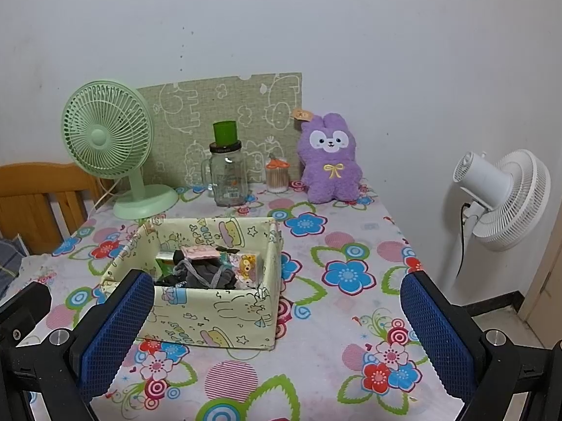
Q1. Turned upside down by a half turn, would the image show the white fan near (510,193) in its right half?
A1. No

Q2. If the white fan near (510,193) were slid sideways to the nearer side edge of the photo, which edge would it reach, right or left?
A2. Right

Q3. If you pull the green desk fan near (106,120) toward the centre of the photo, on which side of it are you, left or right?
A3. Right

